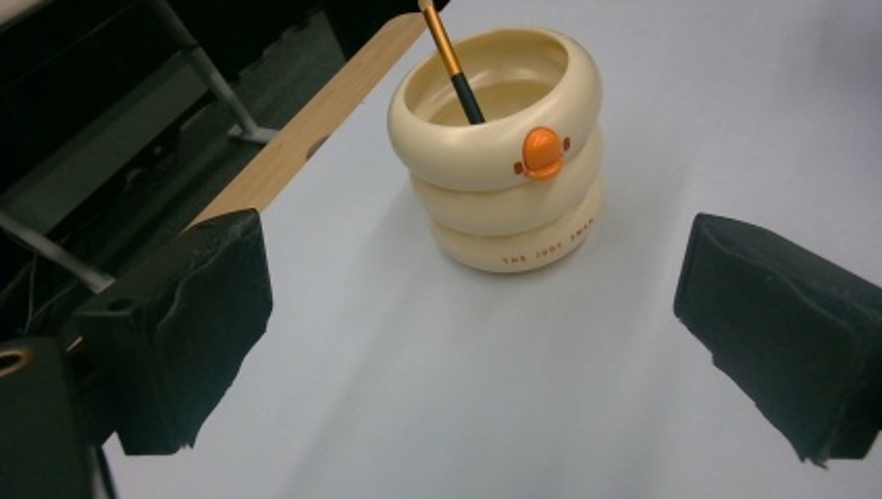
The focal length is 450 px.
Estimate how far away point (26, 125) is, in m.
1.297
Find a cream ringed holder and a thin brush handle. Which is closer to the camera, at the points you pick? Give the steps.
Cream ringed holder: at (500, 156), depth ≈ 18.5 cm
Thin brush handle: at (454, 67), depth ≈ 22.1 cm
Comparison: 18.5 < 22.1
Closer: cream ringed holder
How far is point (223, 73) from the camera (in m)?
2.116
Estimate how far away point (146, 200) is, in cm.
172.4
